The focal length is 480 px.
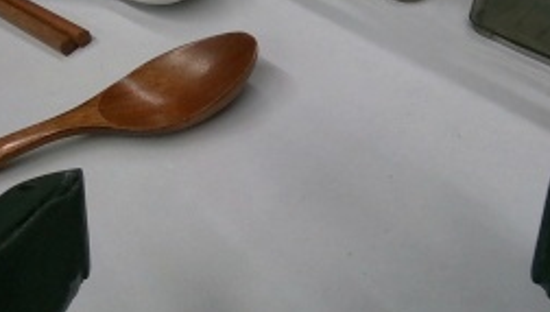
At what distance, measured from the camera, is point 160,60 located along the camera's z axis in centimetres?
19.0

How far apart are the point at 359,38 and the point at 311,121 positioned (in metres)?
0.052

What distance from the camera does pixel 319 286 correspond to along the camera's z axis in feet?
0.460

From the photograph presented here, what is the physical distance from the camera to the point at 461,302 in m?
0.134

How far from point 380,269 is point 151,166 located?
0.089 metres

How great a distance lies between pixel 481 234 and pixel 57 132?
5.93 inches

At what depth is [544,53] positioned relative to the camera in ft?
0.607

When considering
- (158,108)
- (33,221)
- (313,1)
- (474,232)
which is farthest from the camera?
(313,1)

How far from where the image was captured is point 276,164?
0.170m

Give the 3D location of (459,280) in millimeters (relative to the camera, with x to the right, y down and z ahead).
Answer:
(53, 36, 138)

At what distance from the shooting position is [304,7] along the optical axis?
22.6cm

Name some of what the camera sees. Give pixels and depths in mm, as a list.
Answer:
- wooden spoon (127, 103): 179 mm

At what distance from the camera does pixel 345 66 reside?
19.7cm

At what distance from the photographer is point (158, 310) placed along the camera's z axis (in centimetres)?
14.0

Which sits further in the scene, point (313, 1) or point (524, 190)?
point (313, 1)

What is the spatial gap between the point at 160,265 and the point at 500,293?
10.0 cm

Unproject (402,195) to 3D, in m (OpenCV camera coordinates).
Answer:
(0.042, 0.013, 0.157)

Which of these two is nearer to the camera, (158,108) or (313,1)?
(158,108)
